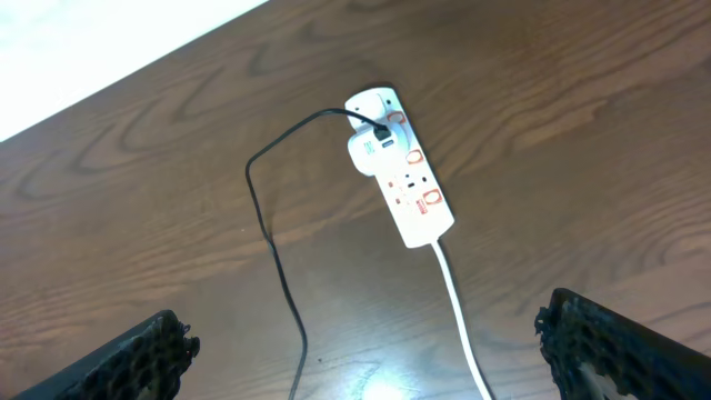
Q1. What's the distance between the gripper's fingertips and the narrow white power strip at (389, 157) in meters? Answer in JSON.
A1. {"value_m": 0.336}

